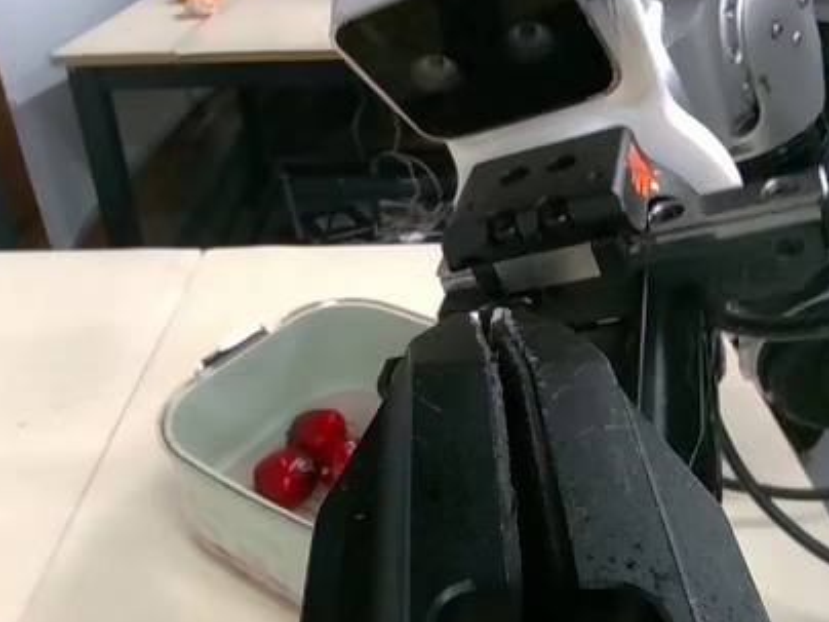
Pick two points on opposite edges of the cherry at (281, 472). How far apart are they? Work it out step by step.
Physical size ≈ 2.9 cm
Edge pixels: (265, 456), (306, 497)
Apparent size = √((306 − 265)² + (497 − 456)²) = 58 px
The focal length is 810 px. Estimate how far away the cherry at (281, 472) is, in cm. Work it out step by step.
Distance from the camera = focal length × physical size ÷ apparent size = 810 × 2.9 ÷ 58 = 40.5 cm
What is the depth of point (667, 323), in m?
0.14
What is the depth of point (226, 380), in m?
0.42
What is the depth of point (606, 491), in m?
0.06
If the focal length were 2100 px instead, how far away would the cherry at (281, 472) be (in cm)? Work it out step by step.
Distance from the camera = focal length × physical size ÷ apparent size = 2100 × 2.9 ÷ 58 = 105.0 cm
